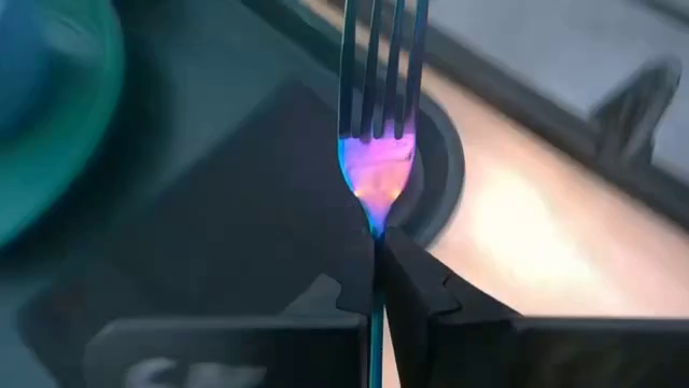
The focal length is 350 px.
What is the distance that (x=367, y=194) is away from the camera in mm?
110

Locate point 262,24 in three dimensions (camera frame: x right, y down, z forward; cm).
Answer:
(-6.7, -13.9, 28.3)

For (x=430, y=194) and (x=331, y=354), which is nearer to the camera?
(x=331, y=354)

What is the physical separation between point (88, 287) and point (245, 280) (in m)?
0.102

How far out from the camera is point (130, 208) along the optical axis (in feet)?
0.769

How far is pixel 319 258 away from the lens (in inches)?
8.64

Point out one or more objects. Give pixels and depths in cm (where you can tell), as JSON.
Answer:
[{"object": "tines", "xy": [373, 46]}, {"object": "napkin", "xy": [216, 217], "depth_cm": 23.1}]

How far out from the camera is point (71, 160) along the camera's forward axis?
23.5 cm

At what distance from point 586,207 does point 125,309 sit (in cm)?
30.3

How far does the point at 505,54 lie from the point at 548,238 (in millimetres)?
138

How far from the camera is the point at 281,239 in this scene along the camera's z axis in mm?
225

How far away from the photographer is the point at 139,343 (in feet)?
0.109

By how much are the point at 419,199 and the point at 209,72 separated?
188 mm

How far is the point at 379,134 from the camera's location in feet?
0.369

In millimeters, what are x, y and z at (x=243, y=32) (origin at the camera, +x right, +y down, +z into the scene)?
(-82, -130, 281)

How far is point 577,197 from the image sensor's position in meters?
0.227

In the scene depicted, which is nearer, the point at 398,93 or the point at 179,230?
the point at 398,93

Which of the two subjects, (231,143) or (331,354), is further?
(231,143)
